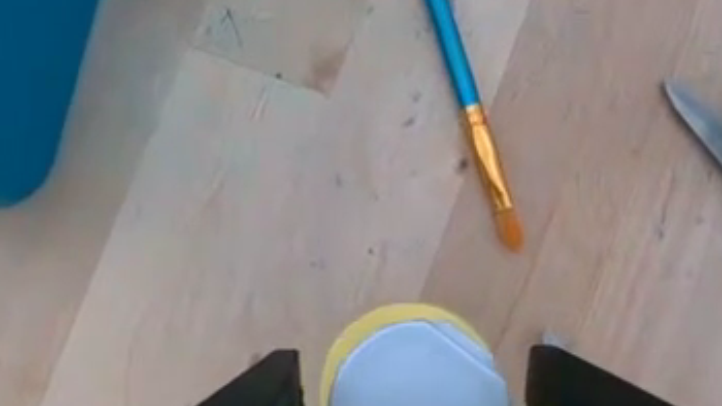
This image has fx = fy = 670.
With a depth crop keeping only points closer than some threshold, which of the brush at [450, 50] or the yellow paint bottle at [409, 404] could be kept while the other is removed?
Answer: The yellow paint bottle.
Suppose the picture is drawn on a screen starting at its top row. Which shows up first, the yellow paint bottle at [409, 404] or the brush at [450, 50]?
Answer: The brush.
